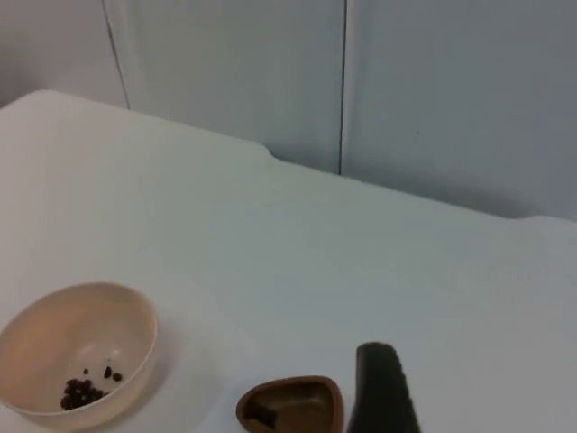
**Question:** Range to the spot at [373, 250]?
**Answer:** 67.4cm

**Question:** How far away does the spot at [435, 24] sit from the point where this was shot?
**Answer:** 63.2cm

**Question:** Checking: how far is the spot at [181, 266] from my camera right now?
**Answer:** 65.8cm

